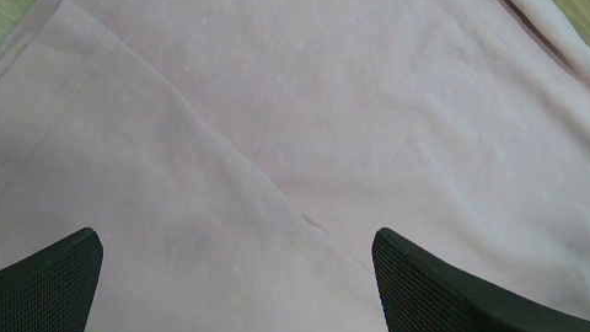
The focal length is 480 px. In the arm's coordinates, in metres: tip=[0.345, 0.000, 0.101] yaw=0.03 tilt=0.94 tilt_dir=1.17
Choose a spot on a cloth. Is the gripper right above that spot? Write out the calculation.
Cloth: at (268, 70)
Going straight down, the gripper lands at: (150, 210)
Gap right in the picture ~ 0.062 m
Gap up in the picture ~ 0.068 m
Picture right, in the arm's axes = (cos(yaw), sin(yaw)) = (cos(0.03), sin(0.03)) = (1.000, 0.030)
Picture up, in the arm's axes = (-sin(yaw), cos(yaw)) = (-0.030, 1.000)
Move = gap right * picture right + gap up * picture up = 0.062 * (1.000, 0.030) + 0.068 * (-0.030, 1.000) = (0.060, 0.070) m
New position = tip + move = (0.345, 0.000) + (0.060, 0.070) = (0.405, 0.070) m
Distance to move = sqrt(0.060**2 + 0.070**2) = 0.092 m
Lined up (within 0.02 m)? 0.092 >= 0.02, so no
